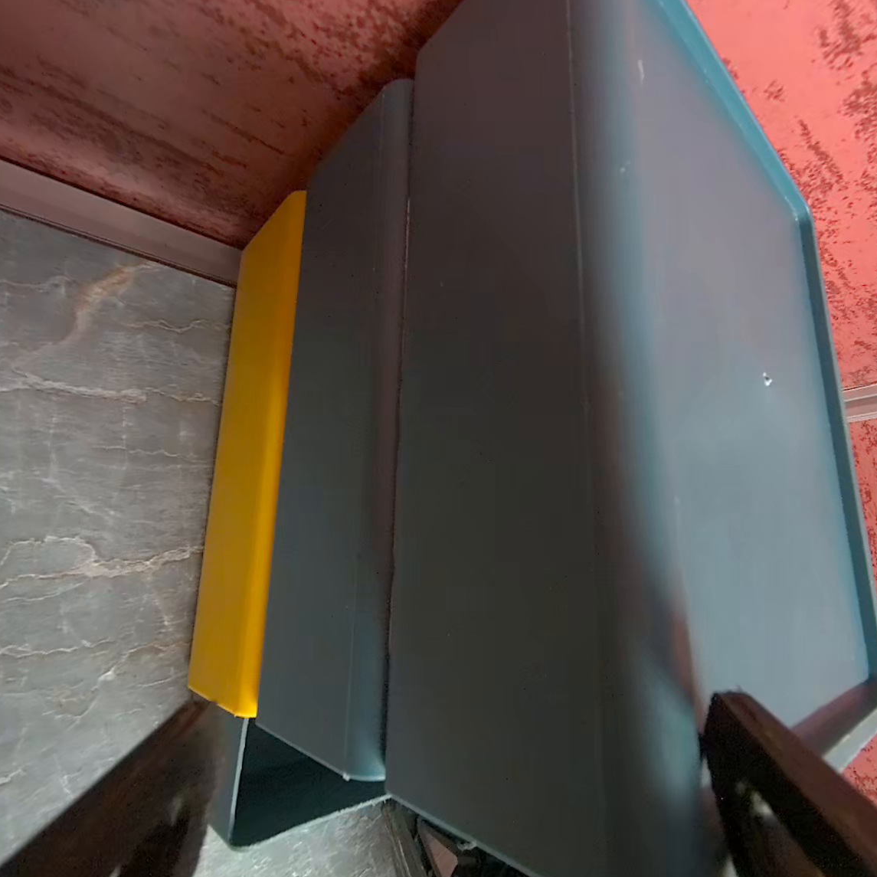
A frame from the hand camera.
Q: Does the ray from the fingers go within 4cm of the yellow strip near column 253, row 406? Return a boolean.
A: false
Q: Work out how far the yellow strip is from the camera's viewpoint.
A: Somewhere near 22.0cm.
